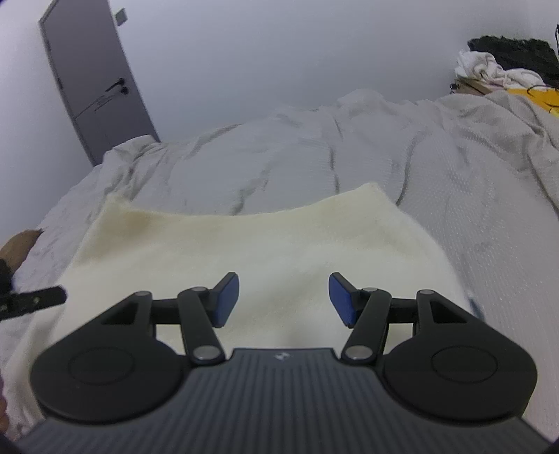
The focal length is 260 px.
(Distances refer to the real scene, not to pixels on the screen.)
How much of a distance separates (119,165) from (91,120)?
1.27 m

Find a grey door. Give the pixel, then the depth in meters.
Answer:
(94,80), 1.189 meters

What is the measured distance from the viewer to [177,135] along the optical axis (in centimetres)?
134.3

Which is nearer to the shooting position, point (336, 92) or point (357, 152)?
point (357, 152)

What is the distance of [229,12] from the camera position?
855 mm

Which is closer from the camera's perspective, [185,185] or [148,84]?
[185,185]

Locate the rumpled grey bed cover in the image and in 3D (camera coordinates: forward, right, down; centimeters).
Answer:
(384, 153), at (40.3, 16.5, -11.6)

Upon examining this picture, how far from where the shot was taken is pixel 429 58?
2.619 feet

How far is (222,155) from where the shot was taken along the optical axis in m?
0.56

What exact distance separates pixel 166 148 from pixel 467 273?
87.9 cm

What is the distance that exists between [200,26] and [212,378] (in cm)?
135.3

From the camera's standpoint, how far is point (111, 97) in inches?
49.56

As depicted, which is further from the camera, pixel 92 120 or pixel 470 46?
pixel 92 120

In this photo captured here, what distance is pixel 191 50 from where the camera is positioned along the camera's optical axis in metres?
1.01

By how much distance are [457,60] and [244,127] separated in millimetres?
935

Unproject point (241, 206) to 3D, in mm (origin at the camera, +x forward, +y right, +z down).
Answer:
(392, -68, -25)

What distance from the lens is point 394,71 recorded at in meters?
0.88

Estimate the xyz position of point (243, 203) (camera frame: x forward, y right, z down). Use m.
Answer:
(0.397, -0.066, -0.030)

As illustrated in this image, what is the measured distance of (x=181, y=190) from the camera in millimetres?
475
